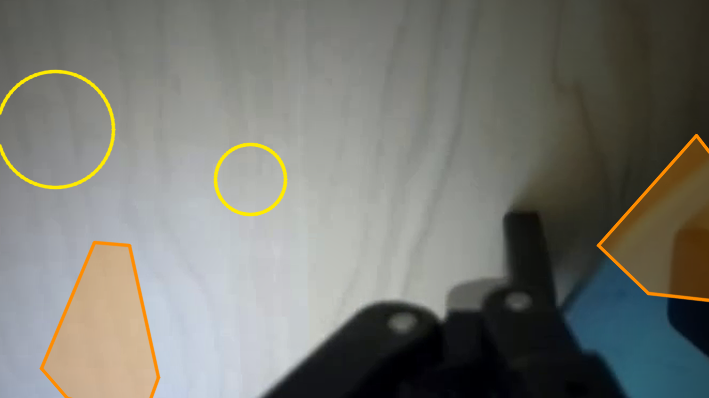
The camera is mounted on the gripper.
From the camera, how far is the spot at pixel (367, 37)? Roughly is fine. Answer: Roughly 0.15 metres.
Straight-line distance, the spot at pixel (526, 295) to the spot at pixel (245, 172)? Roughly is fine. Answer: Roughly 0.07 metres.
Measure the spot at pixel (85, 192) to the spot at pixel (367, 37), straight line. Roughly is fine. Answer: Straight line: 0.07 metres.
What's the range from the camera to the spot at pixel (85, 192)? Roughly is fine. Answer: About 0.17 metres from the camera.
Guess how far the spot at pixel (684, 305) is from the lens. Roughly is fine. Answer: 0.15 metres.
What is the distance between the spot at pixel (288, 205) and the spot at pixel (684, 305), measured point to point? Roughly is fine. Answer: approx 0.08 metres
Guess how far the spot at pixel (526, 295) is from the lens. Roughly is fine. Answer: Maybe 0.12 metres.
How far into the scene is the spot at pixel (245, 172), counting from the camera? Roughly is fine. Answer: The depth is 0.16 metres.
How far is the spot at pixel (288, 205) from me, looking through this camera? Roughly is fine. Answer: The camera is 0.17 metres from the spot at pixel (288, 205).
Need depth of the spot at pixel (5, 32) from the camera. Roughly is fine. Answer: Roughly 0.16 metres.
